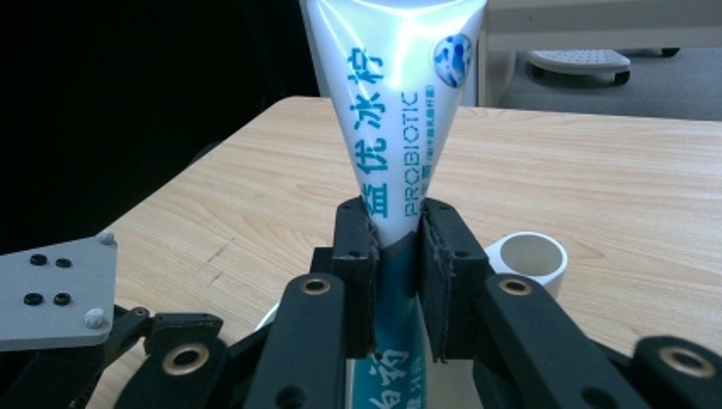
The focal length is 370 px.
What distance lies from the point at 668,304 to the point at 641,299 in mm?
12

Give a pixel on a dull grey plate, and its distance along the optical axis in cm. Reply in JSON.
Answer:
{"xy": [60, 290], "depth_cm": 12.2}

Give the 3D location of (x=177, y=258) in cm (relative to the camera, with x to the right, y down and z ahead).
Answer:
(-15.5, 4.6, 31.3)

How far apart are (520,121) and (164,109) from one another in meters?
1.32

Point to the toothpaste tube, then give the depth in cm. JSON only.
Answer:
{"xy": [395, 128], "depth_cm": 8.0}

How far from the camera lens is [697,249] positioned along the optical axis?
0.22m

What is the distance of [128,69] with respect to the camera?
3.898 feet

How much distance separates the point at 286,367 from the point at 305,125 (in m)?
0.43

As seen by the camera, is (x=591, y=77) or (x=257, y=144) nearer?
(x=257, y=144)

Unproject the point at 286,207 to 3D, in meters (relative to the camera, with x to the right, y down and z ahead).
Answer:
(-0.067, 0.003, 0.336)

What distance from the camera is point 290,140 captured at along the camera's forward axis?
438 mm

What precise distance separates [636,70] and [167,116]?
6.428 feet

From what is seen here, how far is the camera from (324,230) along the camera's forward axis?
302 millimetres

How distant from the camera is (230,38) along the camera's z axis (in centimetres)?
146.3

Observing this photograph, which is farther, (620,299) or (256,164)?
(256,164)

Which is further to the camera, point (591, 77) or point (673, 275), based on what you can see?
point (591, 77)

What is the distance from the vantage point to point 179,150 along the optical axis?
1432 millimetres

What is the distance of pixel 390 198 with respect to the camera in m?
0.09

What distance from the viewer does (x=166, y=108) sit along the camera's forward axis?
1.33 metres
